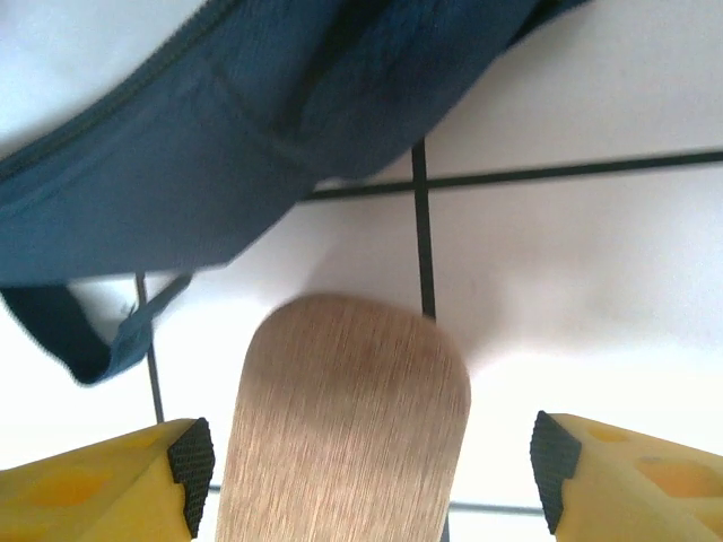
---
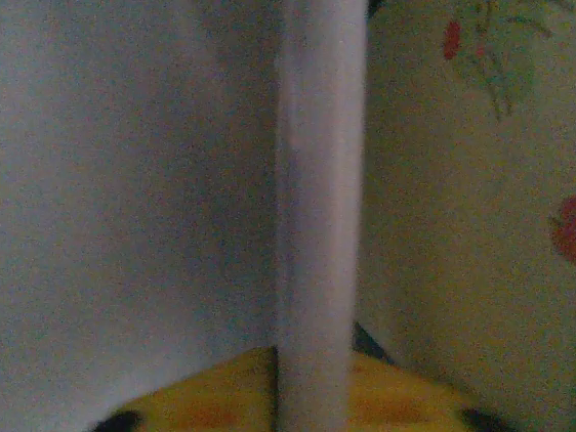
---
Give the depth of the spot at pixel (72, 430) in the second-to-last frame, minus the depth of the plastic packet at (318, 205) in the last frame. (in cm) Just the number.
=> 11.2
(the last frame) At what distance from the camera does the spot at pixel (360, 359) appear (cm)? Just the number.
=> 8.0
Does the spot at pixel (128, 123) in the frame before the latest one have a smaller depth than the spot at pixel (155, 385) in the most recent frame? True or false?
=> true
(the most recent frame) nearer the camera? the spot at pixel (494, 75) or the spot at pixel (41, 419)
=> spot at pixel (494, 75)
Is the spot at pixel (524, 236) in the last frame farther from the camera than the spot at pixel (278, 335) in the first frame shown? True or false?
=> false
